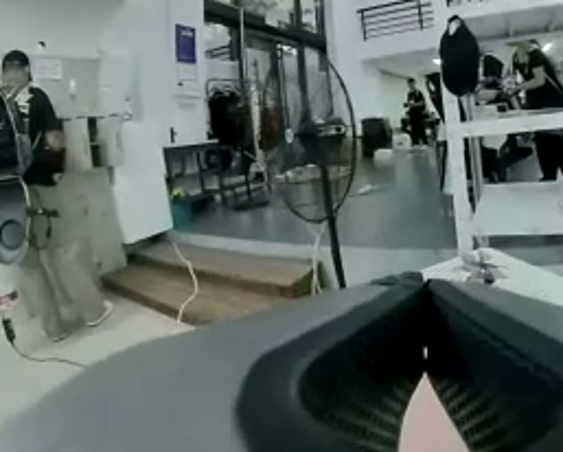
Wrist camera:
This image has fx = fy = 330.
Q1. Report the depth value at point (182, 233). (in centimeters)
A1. Its depth is about 322cm.

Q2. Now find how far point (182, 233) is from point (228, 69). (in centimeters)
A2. About 250cm apart.

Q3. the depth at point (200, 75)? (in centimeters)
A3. 401cm from the camera.

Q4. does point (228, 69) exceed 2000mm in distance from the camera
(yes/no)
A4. yes

